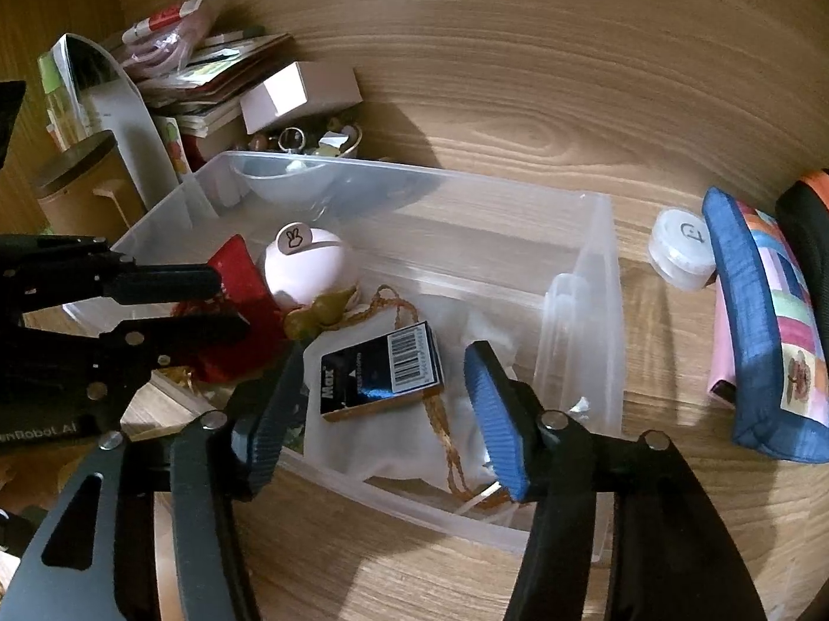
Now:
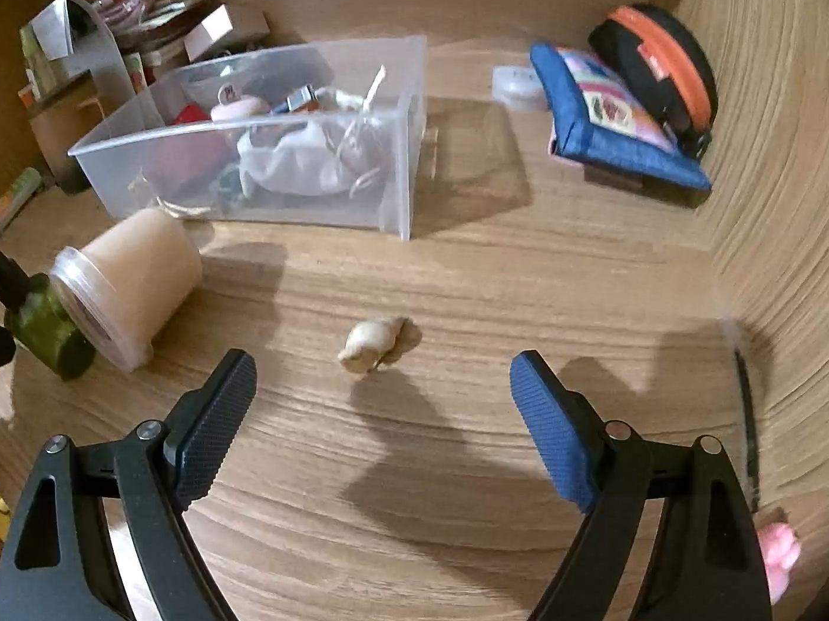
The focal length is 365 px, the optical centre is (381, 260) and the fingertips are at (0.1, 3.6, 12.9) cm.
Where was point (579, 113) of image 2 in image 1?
[773, 392]
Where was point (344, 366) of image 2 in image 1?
out of view
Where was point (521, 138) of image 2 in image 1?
[679, 341]
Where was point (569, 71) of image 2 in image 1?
[767, 284]
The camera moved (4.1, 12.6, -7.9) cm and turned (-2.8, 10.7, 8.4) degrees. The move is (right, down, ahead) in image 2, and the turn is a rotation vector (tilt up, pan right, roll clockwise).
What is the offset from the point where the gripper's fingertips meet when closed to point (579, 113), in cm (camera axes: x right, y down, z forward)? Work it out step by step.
In image 1: (773, 392)
Lens distortion: too large to triangulate
Estimated depth ≈ 19.5 cm
Right of the camera ≈ 12.7 cm
Down from the camera ≈ -9.5 cm
From the fingertips = (right, down, depth) - fingertips = (12.7, -9.5, 19.5) - (0.1, 3.6, 12.9) = (12.6, -13.1, 6.6) cm
Between the fingers? no
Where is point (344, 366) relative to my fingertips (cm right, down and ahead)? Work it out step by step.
In image 1: out of view, so can't triangulate
Estimated depth ≈ 14.5 cm
Right of the camera = (x - centre x) · depth / focal length = (344 - 381) · 14.5 / 365 = -1.5 cm
Down from the camera = (y - centre y) · depth / focal length = (366 - 260) · 14.5 / 365 = 4.2 cm
From the fingertips = (right, down, depth) - fingertips = (-1.5, 4.2, 14.5) - (0.1, 3.6, 12.9) = (-1.6, 0.6, 1.6) cm
Between the fingers? maybe
